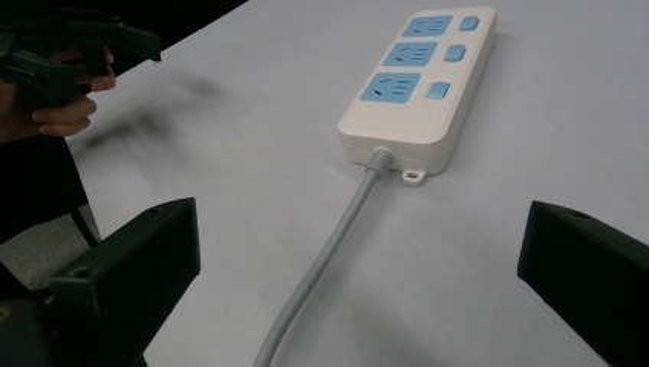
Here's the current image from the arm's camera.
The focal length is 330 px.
[request] Can you tell how far the power strip located at <417, 87> is from the camera?
[reply] ~22.2 centimetres
[request] Can you tell how far the point at <283, 285> is from the camera?
[reply] ~18.8 centimetres
[request] Can you tell how far the point at <602, 83> is from the camera?
[reply] ~21.2 centimetres
[request] Can you tell how far the point at <273, 54> is from the camera?
[reply] ~39.8 centimetres
[request] Can you tell how far the point at <320, 217> is from the camera?
[reply] ~21.1 centimetres
